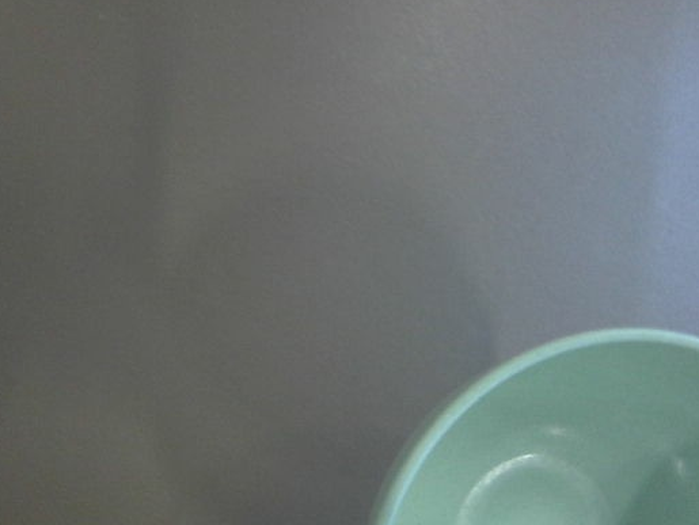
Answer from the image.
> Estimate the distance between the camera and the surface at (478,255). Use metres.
0.242
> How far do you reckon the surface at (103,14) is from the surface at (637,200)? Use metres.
0.216
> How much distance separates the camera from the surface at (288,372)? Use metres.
0.218
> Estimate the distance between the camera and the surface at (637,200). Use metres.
0.264
